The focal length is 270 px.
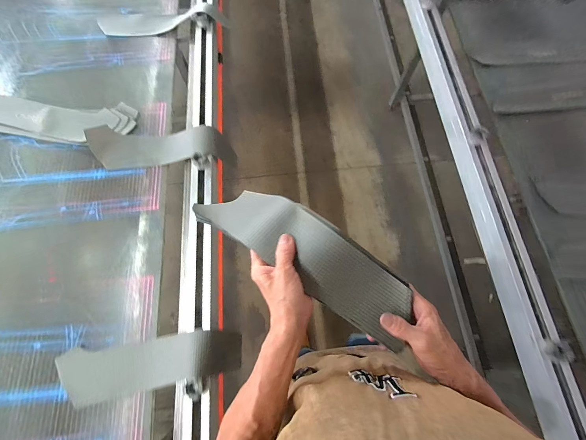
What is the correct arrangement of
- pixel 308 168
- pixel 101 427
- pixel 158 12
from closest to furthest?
pixel 101 427, pixel 158 12, pixel 308 168

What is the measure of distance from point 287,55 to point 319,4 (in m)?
0.522

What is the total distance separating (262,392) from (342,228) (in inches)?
43.89

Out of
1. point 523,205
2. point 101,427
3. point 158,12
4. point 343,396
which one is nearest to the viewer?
point 343,396

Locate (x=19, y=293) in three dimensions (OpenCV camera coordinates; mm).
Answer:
(-606, 162, 598)

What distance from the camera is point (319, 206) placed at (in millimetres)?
1428

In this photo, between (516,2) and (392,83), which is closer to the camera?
(516,2)

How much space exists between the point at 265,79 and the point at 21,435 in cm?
170.5

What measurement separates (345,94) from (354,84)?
0.074m

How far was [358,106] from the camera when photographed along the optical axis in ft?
5.316

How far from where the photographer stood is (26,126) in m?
0.713

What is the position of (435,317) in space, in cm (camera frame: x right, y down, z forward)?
(19.8, 13.5, 37.4)

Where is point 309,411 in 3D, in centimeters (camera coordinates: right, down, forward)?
(1.7, 19.9, 28.1)

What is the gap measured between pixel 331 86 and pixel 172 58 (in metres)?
1.084

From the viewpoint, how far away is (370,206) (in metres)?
1.431

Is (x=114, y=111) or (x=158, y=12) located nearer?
(x=114, y=111)

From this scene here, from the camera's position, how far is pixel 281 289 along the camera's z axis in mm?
340

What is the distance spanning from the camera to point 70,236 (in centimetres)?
64.4

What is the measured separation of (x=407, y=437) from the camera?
0.228 metres

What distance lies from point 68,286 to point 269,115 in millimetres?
1295

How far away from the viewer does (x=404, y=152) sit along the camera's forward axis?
148.0 cm

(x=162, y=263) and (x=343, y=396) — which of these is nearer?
(x=343, y=396)

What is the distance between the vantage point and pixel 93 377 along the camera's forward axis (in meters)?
0.548
